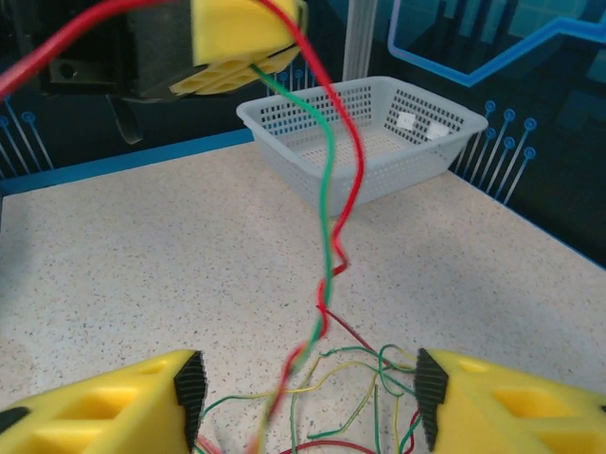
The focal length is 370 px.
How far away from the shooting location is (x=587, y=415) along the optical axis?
6.0 cm

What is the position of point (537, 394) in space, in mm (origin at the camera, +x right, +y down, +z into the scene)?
(44, 31, 69)

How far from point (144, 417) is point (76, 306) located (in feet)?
1.400

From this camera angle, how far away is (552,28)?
48.7cm

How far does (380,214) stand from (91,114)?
0.522 m

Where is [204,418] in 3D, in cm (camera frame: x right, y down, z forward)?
(-9.0, 16.9, 33.1)

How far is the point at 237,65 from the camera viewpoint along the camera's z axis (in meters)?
0.142

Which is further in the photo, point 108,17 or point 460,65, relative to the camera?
point 460,65

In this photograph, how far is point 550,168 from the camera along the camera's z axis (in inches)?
21.31

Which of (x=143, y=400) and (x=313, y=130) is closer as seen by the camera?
(x=143, y=400)

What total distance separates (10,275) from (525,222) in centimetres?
71.4

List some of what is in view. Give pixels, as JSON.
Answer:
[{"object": "green cable", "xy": [327, 180]}]

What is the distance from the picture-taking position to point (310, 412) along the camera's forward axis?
33.9 cm

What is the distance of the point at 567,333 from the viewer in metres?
0.414

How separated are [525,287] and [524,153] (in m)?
0.226

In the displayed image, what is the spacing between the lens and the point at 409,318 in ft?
1.391

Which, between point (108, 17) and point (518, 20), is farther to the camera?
point (518, 20)

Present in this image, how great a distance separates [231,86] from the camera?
16.9 cm
